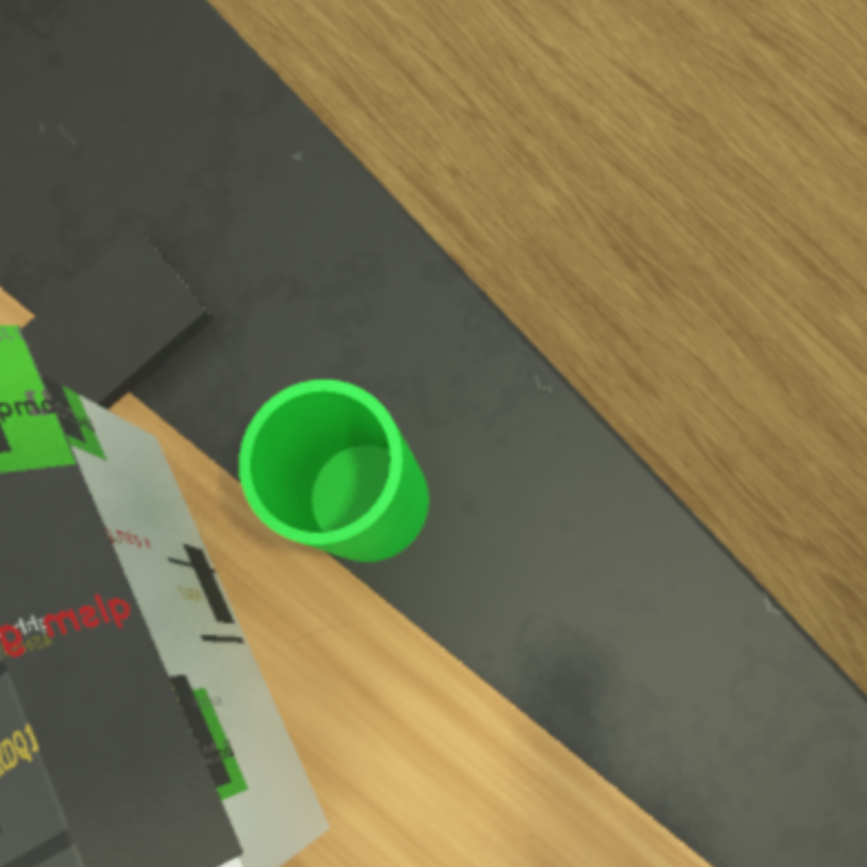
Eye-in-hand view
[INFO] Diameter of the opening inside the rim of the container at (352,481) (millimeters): 32
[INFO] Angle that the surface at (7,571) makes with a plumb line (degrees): 34
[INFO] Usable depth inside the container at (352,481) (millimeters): 54
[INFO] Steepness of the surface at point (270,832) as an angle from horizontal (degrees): 90
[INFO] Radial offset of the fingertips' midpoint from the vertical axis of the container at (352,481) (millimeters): 69
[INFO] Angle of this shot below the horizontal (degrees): 76
